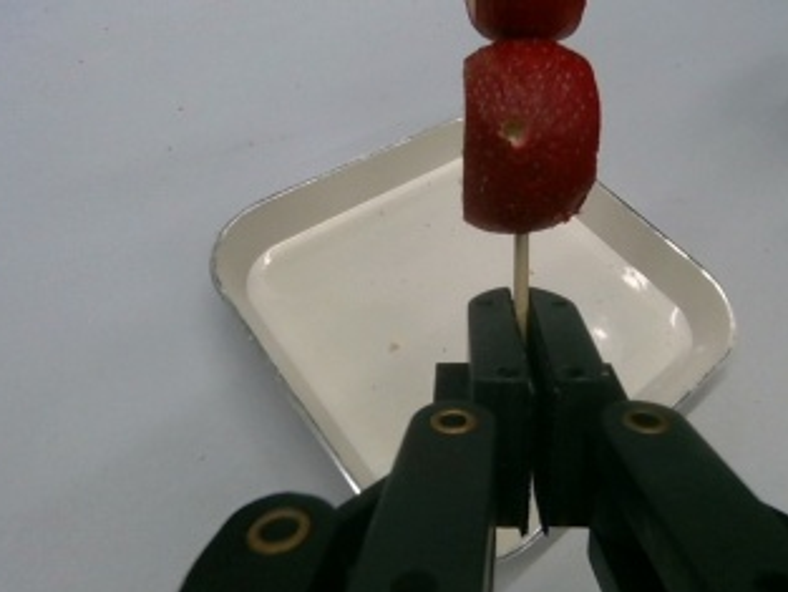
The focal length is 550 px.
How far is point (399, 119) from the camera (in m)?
0.268
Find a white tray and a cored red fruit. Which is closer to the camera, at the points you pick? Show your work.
White tray: pixel (356, 263), depth ≈ 21.3 cm
Cored red fruit: pixel (532, 109), depth ≈ 8.1 cm
Comparison: 8.1 < 21.3
Closer to the camera: cored red fruit
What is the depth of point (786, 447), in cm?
19.3
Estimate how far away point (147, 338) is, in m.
0.188
